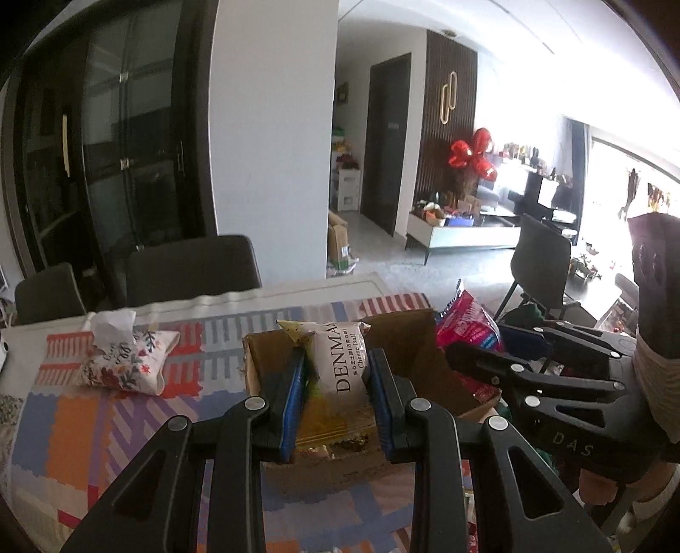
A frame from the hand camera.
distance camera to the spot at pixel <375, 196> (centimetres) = 314.1
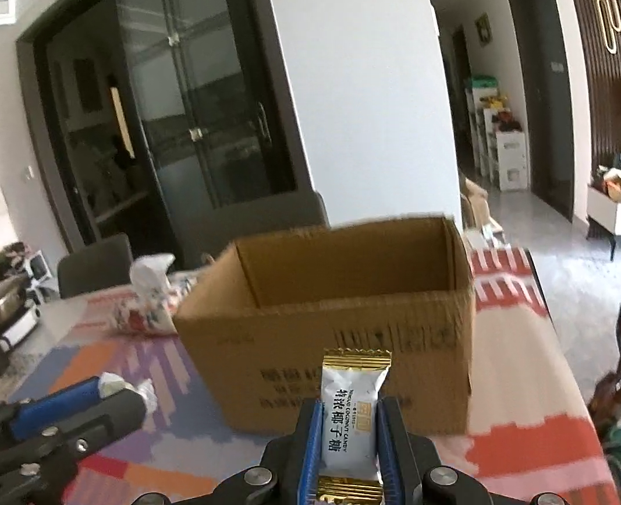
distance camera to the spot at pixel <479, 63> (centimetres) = 362.5
